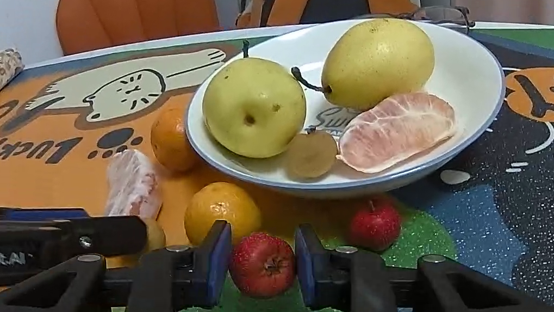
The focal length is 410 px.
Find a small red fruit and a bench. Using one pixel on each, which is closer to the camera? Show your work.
Small red fruit: pixel (263, 264), depth ≈ 12.2 cm
Bench: pixel (549, 209), depth ≈ 17.0 cm
Comparison: 12.2 < 17.0
Answer: small red fruit
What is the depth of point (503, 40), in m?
0.328
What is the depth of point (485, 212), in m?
0.183
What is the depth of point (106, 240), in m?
0.148
